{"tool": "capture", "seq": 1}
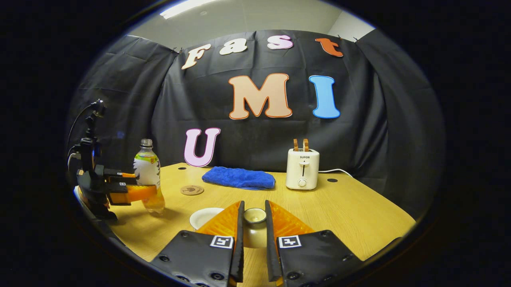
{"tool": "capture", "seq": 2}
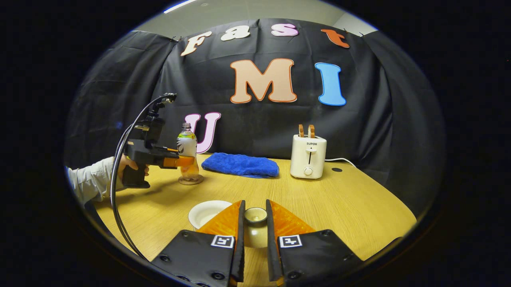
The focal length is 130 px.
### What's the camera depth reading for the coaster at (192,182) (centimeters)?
39.0 cm

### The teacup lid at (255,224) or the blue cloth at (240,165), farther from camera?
The blue cloth

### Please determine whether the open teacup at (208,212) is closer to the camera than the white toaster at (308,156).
Yes

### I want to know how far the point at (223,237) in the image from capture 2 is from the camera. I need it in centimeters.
6.3 cm

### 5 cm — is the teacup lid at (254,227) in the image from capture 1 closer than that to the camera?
No

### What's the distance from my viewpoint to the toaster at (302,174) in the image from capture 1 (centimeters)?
45.5 cm

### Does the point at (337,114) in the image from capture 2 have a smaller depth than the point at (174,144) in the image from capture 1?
Yes

